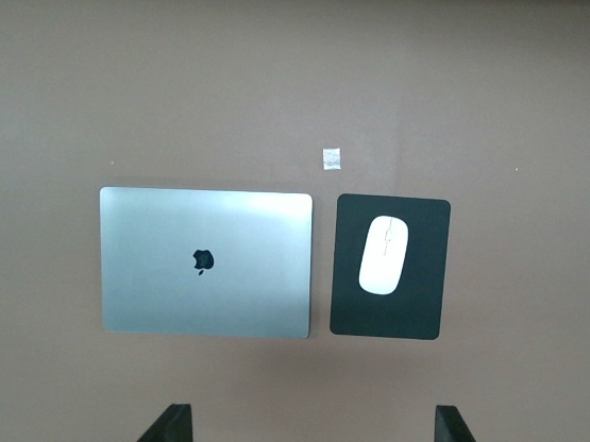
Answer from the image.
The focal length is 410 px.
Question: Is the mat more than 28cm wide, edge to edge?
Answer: no

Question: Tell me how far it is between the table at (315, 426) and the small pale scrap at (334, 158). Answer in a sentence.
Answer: It's about 40.5cm.

